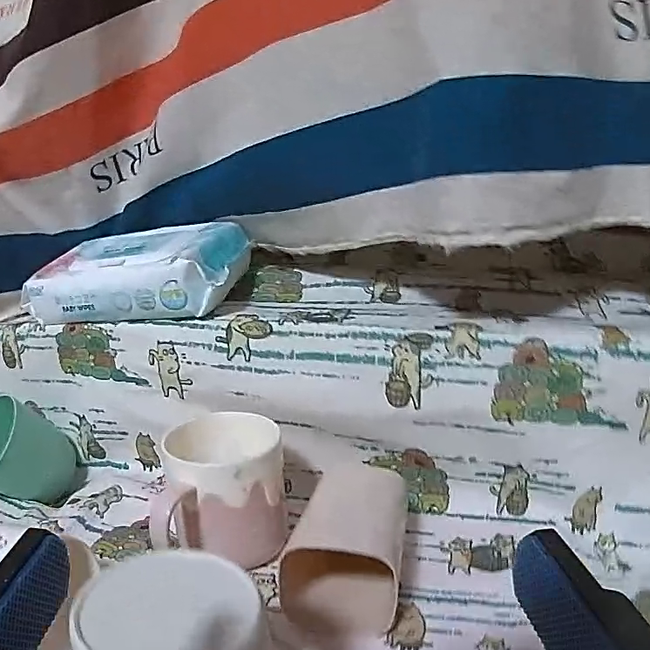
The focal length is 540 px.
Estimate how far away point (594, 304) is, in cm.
40.3
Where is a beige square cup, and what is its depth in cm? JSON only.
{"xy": [338, 570], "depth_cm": 34.7}
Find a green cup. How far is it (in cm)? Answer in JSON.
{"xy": [19, 456], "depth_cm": 43.9}
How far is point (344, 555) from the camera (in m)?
0.356
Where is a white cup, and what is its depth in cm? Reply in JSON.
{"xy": [169, 633], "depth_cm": 16.9}
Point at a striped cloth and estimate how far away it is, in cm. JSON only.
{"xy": [324, 19], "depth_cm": 34.3}
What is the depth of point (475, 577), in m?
0.339
